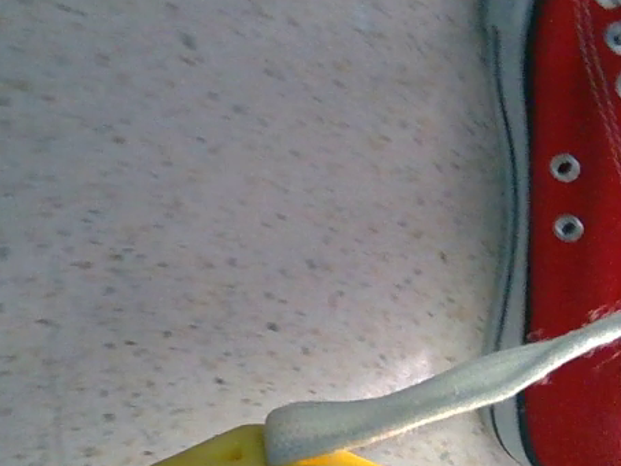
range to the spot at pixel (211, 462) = 74mm
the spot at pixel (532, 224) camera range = 196mm
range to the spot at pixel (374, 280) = 208mm
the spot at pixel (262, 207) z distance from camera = 194mm
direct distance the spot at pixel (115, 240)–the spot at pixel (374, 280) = 97mm
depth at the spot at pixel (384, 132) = 206mm
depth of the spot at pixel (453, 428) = 222mm
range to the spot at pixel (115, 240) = 179mm
